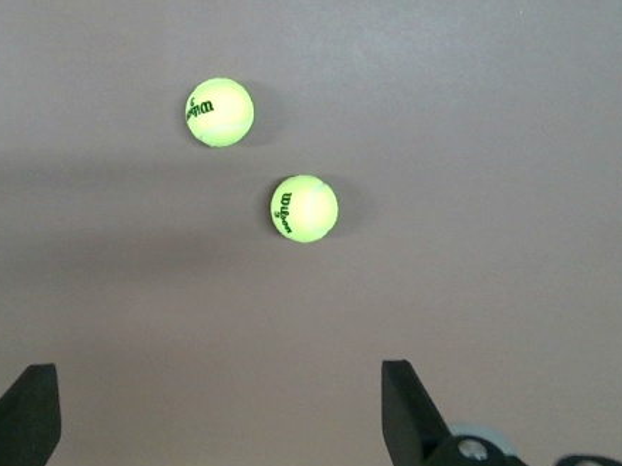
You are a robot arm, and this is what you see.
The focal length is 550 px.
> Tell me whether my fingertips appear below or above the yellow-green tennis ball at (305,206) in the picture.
Below.
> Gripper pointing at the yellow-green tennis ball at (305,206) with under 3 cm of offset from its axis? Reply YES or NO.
NO.
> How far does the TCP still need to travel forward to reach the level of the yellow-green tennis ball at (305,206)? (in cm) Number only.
37.2
